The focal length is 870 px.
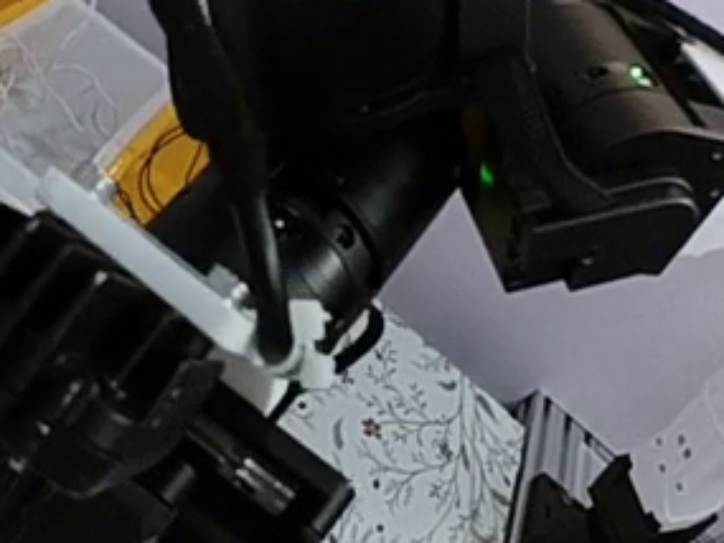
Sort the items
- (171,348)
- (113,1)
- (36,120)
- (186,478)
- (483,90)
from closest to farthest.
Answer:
(171,348) < (186,478) < (483,90) < (36,120) < (113,1)

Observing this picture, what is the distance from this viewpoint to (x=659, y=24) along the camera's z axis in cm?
26.8

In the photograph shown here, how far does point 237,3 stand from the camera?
170 millimetres

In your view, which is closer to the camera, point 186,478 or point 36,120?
point 186,478

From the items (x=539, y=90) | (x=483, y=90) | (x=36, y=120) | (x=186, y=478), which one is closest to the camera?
(x=186, y=478)

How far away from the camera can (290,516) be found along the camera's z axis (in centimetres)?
17.3

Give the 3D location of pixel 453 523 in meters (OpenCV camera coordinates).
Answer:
(0.070, 0.191, 0.636)

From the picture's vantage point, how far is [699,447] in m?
0.500

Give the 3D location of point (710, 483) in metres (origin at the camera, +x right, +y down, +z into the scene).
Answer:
(0.221, 0.135, 0.510)

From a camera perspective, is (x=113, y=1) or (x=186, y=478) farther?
(x=113, y=1)

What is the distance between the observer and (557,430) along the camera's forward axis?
821mm

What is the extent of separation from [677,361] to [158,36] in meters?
0.583

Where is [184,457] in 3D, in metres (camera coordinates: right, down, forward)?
(-0.035, 0.038, 0.169)

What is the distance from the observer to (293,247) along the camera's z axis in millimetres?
199

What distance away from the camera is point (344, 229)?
0.210 metres

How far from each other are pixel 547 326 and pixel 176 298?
74.3 cm

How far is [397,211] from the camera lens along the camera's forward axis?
222 millimetres

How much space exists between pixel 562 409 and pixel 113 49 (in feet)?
1.794

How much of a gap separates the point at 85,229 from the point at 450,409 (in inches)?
25.87

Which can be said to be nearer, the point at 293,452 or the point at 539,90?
the point at 293,452

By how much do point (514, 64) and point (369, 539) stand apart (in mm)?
436

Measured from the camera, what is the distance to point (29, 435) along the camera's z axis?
0.090 m

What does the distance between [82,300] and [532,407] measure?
76.8cm
